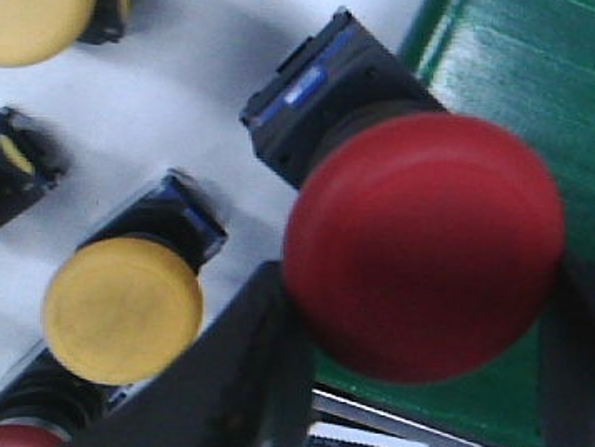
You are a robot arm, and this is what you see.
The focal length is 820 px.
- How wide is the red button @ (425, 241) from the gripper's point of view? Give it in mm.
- About 38 mm.
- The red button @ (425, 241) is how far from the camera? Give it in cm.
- About 10.7 cm.
